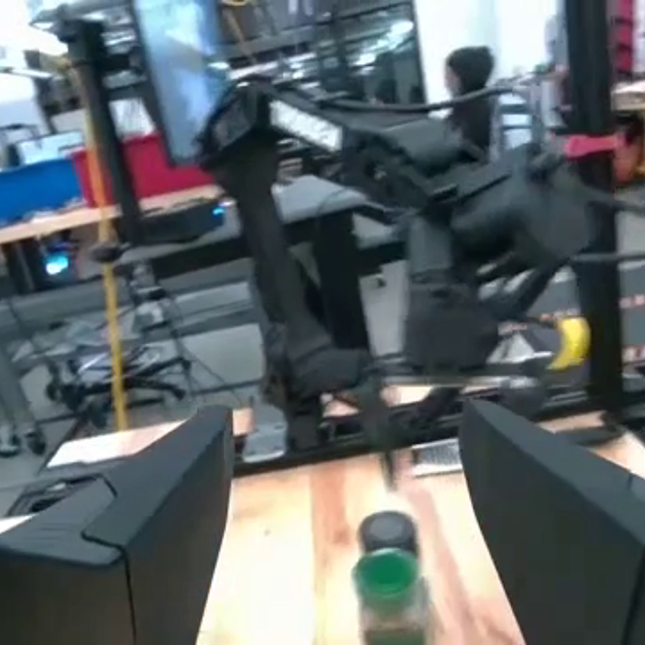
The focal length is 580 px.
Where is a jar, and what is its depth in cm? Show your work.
Location: (391, 584)
Edges: (360, 602), (426, 593)
Span in the image = sqrt((426 - 360)^2 + (602 - 593)^2) = 67 px
Actual span ≈ 4.2 cm
Depth = focal length * actual span / span in the image = 580 * 4.2 / 67 = 36.4 cm
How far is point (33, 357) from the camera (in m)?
2.59
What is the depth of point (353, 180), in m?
0.46
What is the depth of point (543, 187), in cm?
36.5
